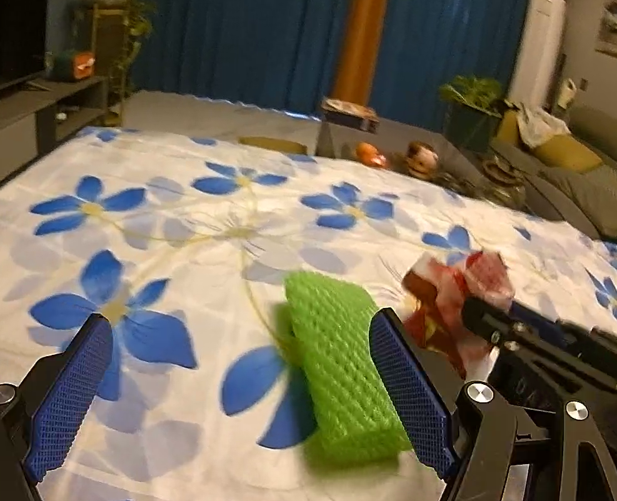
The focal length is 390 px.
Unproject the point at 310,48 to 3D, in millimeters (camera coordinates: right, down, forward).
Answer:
(62, -1533, 2631)

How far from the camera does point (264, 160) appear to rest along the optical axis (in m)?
0.422

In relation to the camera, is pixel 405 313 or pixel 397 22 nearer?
pixel 405 313

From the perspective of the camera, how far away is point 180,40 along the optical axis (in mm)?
2537

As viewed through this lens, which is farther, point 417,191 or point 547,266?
point 417,191

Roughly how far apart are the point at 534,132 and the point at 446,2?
1247 mm

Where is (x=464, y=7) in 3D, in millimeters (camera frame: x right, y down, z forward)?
(1355, -1874, 2420)

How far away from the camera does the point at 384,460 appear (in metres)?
0.166

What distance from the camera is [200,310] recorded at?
219 millimetres

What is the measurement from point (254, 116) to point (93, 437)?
2759 mm

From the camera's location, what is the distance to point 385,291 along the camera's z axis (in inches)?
10.92

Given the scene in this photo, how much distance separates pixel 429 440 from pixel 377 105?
309.2cm

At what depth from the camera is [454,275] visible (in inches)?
7.92

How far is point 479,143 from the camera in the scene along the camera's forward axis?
1.139m

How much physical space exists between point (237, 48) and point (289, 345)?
292.3 cm

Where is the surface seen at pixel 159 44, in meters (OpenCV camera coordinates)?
(-1.134, -1.638, 2.537)

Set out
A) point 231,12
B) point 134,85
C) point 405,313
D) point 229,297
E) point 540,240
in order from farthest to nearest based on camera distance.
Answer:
point 134,85
point 231,12
point 540,240
point 405,313
point 229,297

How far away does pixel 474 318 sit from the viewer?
0.177 metres

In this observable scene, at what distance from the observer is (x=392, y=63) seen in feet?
8.832

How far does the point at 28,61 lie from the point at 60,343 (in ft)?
5.588

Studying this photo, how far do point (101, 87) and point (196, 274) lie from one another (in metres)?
1.832

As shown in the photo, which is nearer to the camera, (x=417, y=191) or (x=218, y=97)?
(x=417, y=191)

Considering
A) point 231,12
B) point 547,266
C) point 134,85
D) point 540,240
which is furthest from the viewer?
point 134,85
